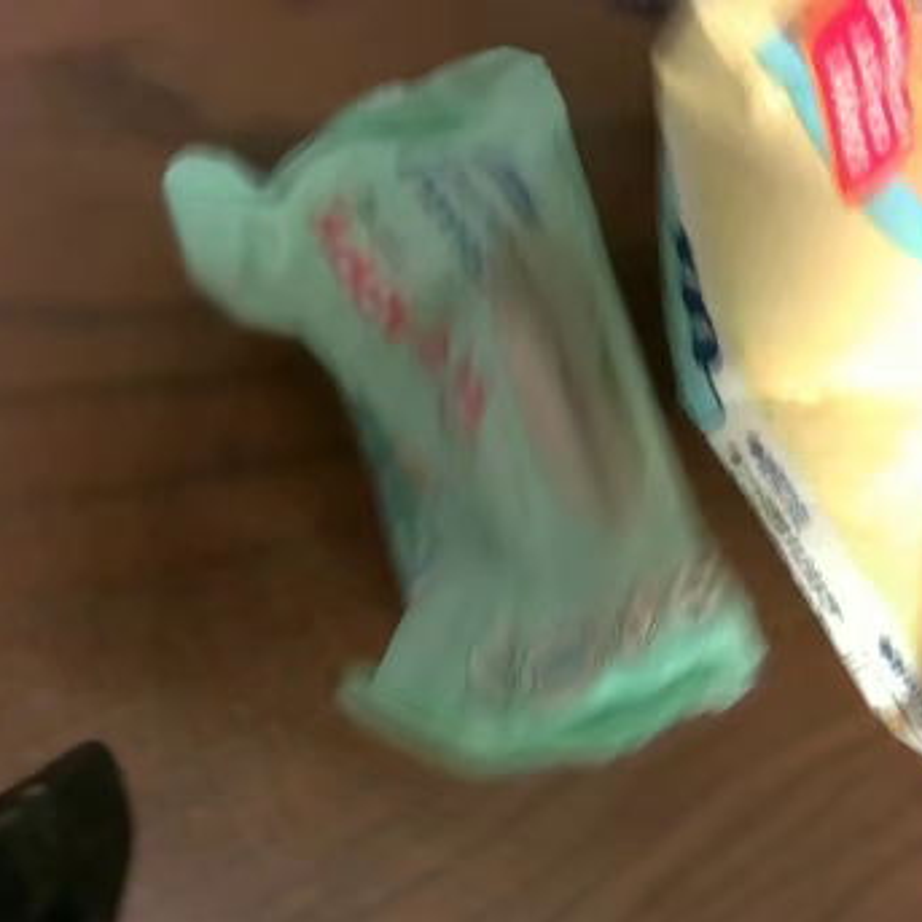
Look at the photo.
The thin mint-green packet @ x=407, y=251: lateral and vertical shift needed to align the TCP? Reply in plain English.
1.8 centimeters left and 4.7 centimeters up, roughly.
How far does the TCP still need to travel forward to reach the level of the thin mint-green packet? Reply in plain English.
Still 6.7 centimeters.
